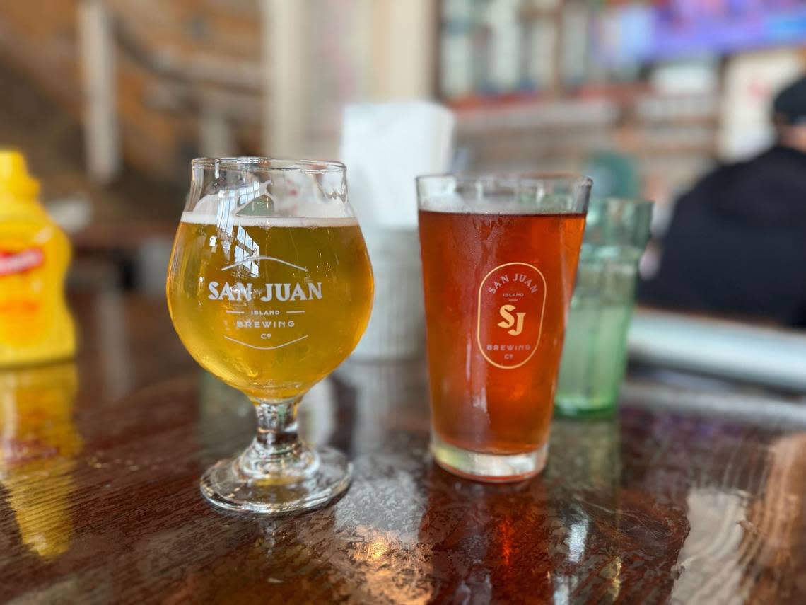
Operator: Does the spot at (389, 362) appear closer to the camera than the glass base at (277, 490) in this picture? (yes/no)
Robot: no
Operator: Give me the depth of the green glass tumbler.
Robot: 22.5 in
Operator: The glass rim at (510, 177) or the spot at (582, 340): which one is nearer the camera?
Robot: the glass rim at (510, 177)
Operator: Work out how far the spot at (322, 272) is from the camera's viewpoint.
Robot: 17.5 in
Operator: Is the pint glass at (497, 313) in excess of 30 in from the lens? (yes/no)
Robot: no
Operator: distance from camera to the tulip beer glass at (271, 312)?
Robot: 17.1 in
